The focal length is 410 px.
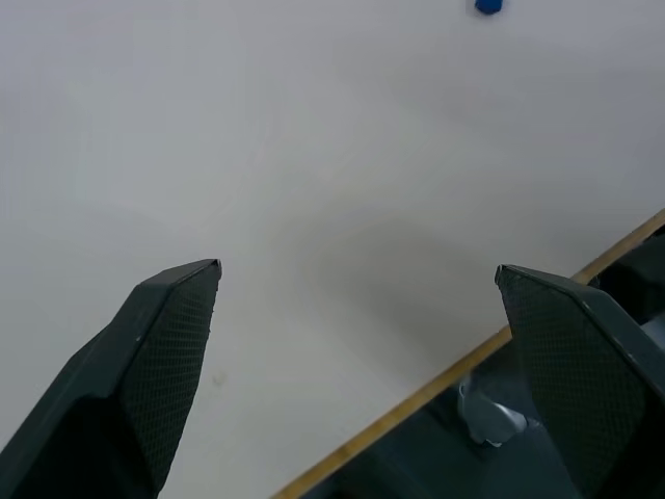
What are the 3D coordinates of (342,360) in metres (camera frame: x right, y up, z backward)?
(0.005, -0.040, -0.150)

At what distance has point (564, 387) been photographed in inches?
2.91

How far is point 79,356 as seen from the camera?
6.3 centimetres

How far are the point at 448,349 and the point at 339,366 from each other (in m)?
0.041

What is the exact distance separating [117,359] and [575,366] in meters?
0.075

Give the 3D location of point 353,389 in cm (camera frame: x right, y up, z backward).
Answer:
(0.9, -4.9, -14.6)

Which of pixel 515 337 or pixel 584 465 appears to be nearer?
pixel 584 465

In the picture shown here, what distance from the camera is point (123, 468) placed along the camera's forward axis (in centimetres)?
6.3

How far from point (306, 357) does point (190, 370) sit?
7.0 centimetres

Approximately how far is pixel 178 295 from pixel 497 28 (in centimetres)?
22.6

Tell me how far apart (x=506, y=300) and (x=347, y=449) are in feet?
0.245

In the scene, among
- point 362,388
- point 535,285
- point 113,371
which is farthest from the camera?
point 362,388

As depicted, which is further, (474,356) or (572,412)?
(474,356)

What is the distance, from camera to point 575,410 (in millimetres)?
71

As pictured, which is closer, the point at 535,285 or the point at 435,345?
the point at 535,285

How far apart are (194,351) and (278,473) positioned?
0.066m

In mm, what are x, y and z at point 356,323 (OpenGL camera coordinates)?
(10, -28, -155)

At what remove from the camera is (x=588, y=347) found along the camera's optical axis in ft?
0.223

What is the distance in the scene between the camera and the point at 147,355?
6.4 cm

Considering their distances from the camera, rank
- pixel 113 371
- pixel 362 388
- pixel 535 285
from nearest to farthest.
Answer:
pixel 113 371 < pixel 535 285 < pixel 362 388

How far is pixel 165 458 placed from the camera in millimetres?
72

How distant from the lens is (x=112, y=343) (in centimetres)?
6.3

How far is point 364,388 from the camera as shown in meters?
0.147
